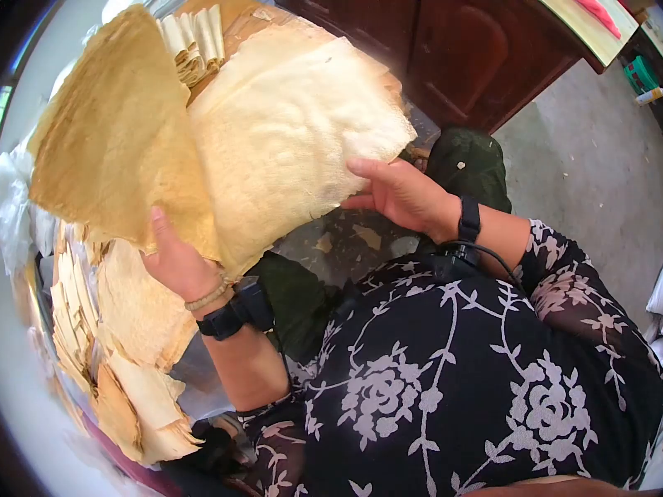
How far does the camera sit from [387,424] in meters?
0.165

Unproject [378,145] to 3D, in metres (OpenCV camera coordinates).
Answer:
(0.057, -0.131, 0.300)

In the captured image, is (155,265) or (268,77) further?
(268,77)

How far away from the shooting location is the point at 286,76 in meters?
0.343

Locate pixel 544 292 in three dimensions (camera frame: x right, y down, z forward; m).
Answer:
(0.252, 0.052, 0.221)

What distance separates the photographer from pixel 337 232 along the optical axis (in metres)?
0.892

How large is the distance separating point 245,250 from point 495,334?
34.0cm

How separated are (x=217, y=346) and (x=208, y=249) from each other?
12.8 centimetres

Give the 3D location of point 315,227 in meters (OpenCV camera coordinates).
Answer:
(-0.056, -0.074, 0.888)

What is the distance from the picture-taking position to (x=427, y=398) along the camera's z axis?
0.168 meters

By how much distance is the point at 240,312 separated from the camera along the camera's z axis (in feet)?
1.017

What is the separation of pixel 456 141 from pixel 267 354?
42.2 centimetres

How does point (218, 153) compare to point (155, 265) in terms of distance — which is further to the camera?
point (218, 153)

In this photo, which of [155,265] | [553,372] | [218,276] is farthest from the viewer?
[218,276]

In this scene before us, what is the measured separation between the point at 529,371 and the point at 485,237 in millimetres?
169

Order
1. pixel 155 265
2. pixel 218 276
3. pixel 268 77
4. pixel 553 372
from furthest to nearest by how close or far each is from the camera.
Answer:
pixel 268 77, pixel 218 276, pixel 155 265, pixel 553 372

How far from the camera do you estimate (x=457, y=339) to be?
0.634ft

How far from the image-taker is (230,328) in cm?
29.4

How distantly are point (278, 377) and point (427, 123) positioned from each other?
2.745 feet

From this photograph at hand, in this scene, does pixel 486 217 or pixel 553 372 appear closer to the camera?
pixel 553 372

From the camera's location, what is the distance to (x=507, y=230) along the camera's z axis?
0.843ft

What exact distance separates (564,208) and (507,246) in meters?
0.982

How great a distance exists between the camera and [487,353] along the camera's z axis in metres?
0.166
